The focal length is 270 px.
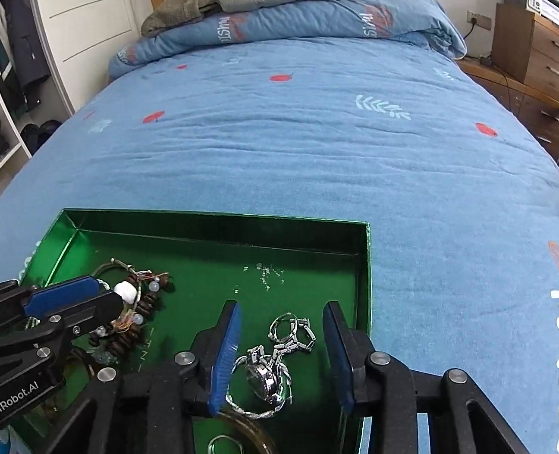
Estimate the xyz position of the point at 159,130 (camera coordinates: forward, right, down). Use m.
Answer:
(0.374, -0.190, -0.155)

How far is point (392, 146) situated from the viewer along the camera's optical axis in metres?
0.282

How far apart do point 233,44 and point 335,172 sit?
3.012 ft

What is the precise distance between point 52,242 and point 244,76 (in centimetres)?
48.4

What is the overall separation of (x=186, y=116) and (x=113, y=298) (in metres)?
0.345

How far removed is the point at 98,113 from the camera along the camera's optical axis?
1.854 ft

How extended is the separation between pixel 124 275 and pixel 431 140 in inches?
14.57

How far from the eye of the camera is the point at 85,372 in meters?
0.137

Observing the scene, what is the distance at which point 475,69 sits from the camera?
81.6cm

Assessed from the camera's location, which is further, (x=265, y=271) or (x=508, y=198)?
(x=508, y=198)

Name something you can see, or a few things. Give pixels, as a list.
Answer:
- silver chain watch (271,370)

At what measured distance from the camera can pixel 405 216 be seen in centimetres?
20.9

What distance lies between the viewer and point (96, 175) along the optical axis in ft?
1.038

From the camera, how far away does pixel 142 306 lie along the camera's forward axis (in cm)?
16.6

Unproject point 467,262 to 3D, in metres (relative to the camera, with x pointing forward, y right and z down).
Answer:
(0.170, 0.148, 0.027)

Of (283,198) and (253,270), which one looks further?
(283,198)

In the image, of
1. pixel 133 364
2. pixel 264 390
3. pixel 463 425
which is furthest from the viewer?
pixel 133 364

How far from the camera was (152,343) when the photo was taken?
15.5 centimetres
